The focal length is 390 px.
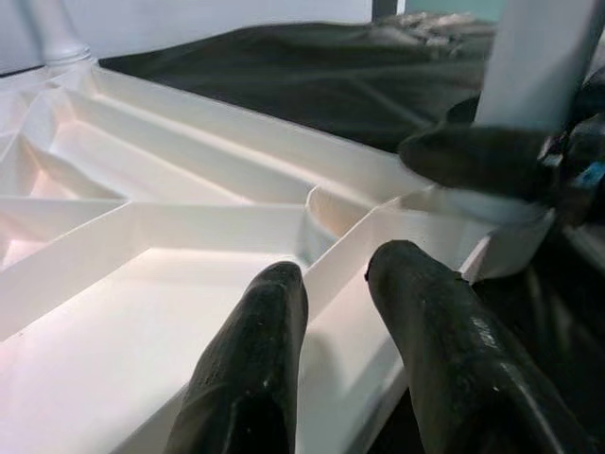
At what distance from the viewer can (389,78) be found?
1.194 feet

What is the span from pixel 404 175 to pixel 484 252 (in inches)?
2.08

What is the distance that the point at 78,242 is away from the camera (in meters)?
0.168

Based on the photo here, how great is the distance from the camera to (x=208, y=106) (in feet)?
0.823

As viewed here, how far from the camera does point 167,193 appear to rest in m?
0.233

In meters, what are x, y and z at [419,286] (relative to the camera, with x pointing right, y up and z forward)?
(0.022, -0.011, 0.074)

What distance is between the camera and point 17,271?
6.24 inches

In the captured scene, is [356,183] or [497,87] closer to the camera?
[497,87]

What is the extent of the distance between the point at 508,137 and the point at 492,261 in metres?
0.062

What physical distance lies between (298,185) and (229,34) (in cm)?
42.0

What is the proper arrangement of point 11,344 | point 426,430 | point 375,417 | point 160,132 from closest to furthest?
point 426,430, point 375,417, point 11,344, point 160,132

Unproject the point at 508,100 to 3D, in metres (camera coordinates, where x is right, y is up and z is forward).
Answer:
(0.074, 0.047, 0.139)

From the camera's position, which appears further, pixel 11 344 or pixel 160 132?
pixel 160 132

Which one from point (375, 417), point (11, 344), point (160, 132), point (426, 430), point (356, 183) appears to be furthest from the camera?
point (160, 132)

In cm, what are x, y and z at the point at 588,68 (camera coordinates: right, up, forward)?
(9.4, 5.4, 12.7)

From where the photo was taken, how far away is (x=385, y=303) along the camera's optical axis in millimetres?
89

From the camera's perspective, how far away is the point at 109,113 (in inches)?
11.65

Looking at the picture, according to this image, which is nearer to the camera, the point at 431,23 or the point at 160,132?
the point at 160,132

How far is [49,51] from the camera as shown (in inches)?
14.53

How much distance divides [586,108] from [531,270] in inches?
3.14

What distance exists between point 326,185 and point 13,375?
6.34 inches

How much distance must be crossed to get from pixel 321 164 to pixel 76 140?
0.205 m

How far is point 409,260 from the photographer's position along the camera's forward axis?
84mm
